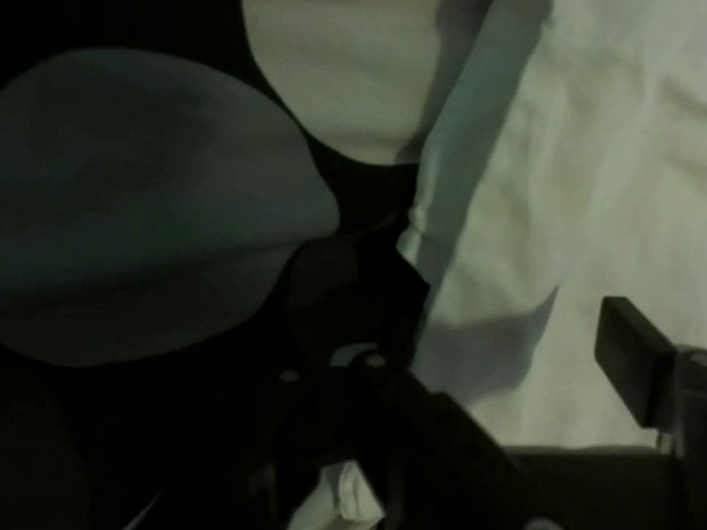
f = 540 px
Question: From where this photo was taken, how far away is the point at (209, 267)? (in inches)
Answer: 6.0 inches.

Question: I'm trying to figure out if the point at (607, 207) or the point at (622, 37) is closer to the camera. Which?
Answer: The nearer one is the point at (622, 37).

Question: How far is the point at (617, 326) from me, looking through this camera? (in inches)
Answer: Maybe 5.7 inches.

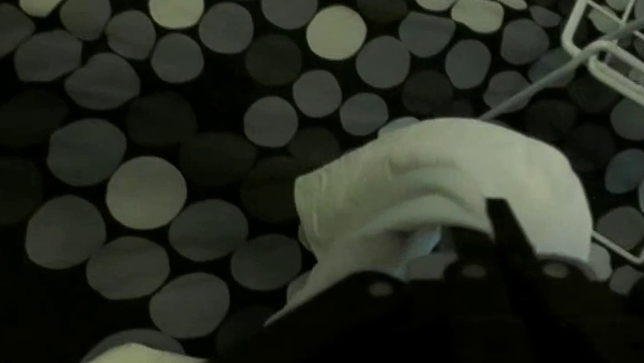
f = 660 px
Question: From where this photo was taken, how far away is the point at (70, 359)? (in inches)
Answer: 18.6 inches.

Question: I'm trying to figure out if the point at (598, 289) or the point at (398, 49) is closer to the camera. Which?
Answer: The nearer one is the point at (598, 289).

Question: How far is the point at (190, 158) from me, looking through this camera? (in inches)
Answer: Maybe 19.8 inches.

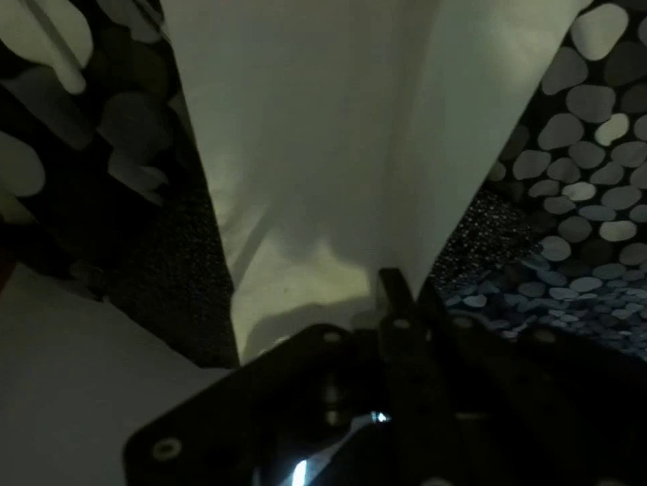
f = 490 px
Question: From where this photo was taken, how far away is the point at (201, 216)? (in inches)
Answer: 23.9 inches.

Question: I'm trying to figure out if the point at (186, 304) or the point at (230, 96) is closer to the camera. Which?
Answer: The nearer one is the point at (230, 96).

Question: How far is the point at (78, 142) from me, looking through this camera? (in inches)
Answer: Maybe 23.6 inches.

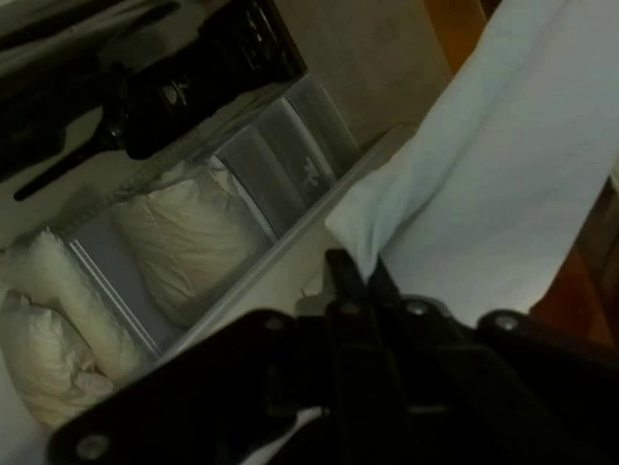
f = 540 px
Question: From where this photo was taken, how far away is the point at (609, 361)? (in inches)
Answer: 4.5 inches.

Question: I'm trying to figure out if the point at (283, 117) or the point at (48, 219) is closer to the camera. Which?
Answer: The nearer one is the point at (48, 219).

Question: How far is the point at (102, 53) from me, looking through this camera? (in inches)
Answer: Maybe 56.6 inches.

